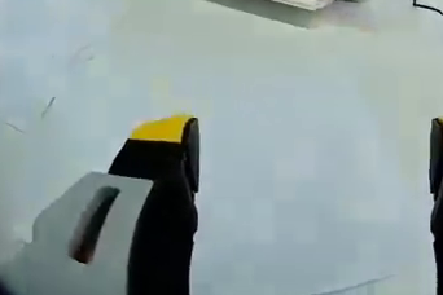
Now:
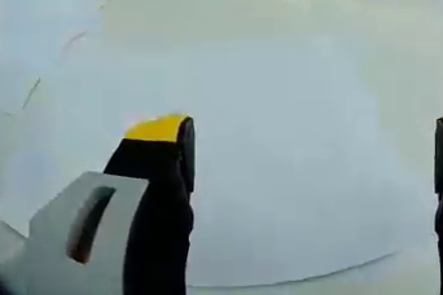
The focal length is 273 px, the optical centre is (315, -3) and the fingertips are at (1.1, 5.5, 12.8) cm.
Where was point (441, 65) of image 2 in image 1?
out of view
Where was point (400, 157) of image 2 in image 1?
[402, 186]
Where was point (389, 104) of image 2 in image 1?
[393, 138]
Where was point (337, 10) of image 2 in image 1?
[346, 42]
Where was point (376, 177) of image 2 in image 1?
[380, 204]
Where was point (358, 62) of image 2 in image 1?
[366, 98]
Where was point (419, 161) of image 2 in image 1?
[418, 190]
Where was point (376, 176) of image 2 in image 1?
[380, 203]
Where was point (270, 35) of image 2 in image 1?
[282, 68]
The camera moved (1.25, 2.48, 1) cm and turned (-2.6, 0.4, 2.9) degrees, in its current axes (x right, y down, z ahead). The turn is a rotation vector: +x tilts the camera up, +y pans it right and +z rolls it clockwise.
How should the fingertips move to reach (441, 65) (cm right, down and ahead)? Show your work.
In image 1: out of view, so can't triangulate
Depth ≈ 23.2 cm
Right of the camera ≈ 11.9 cm
Down from the camera ≈ 6.4 cm
Offset = (right, down, depth) - fingertips = (11.9, 6.4, 23.2) - (1.1, 5.5, 12.8) = (10.8, 0.9, 10.4) cm
Would closing now pinch that exact spot? no
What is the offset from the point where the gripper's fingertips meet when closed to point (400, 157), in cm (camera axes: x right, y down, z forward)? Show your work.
In image 1: (402, 186)
Lens distortion: too large to triangulate
Depth ≈ 14.5 cm
Right of the camera ≈ 5.4 cm
Down from the camera ≈ 10.1 cm
Offset = (right, down, depth) - fingertips = (5.4, 10.1, 14.5) - (1.1, 5.5, 12.8) = (4.3, 4.6, 1.7) cm
Would closing now pinch that exact spot? no
